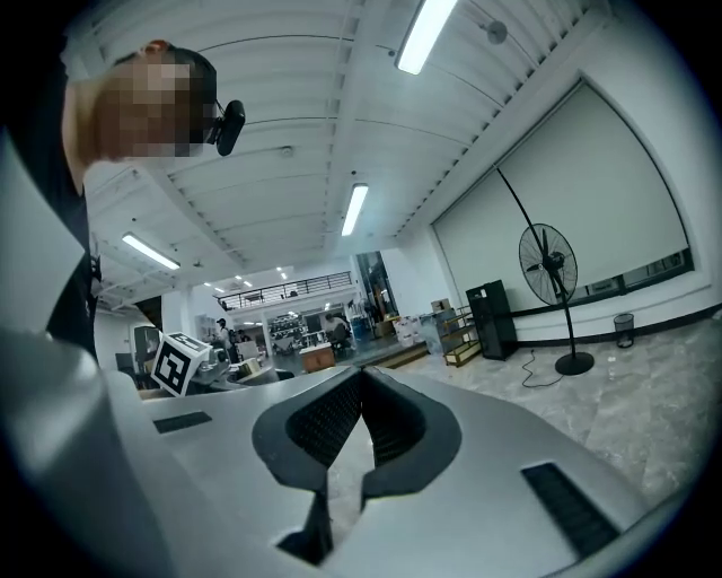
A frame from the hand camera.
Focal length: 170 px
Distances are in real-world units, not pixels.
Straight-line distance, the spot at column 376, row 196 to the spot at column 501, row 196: 6.4 feet.
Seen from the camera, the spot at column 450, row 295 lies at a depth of 10.3 feet.
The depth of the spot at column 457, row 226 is 9.3 feet.
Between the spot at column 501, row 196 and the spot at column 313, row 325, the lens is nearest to the spot at column 501, row 196.
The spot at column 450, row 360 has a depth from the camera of 7.6 feet.
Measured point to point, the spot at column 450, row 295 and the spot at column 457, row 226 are 4.4 feet apart.
